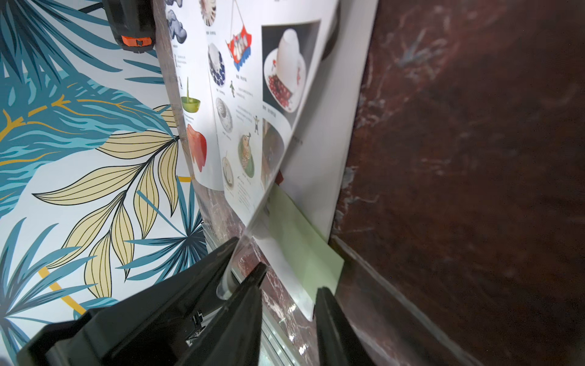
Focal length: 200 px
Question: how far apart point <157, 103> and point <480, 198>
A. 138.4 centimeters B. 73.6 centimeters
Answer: B

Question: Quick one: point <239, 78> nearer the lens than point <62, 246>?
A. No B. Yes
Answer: B

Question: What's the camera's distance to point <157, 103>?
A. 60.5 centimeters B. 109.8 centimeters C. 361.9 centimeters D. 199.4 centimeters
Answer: A

